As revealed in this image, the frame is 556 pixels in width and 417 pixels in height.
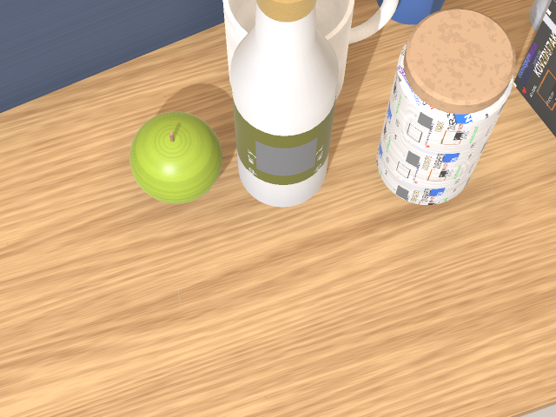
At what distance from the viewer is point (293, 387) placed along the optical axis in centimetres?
66.1

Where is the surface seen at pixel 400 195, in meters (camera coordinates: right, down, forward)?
(0.080, -0.009, 0.696)

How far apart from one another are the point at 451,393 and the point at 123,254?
0.228 m

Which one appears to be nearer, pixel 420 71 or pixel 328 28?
pixel 420 71

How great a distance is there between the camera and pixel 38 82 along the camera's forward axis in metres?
0.713

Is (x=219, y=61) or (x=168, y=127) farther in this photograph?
(x=219, y=61)

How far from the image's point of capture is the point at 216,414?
0.655 metres

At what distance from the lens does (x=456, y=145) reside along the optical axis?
0.607 meters

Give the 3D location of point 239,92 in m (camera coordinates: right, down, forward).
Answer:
(-0.021, -0.063, 0.577)

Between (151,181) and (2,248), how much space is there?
0.114 meters

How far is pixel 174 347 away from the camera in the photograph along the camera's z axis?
26.36 inches

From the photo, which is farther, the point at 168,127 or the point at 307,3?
the point at 168,127

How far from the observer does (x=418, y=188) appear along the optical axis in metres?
0.673

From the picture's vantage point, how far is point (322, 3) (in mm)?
706

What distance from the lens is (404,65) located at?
58.1cm

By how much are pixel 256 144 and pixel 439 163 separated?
0.362ft

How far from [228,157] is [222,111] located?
0.114ft
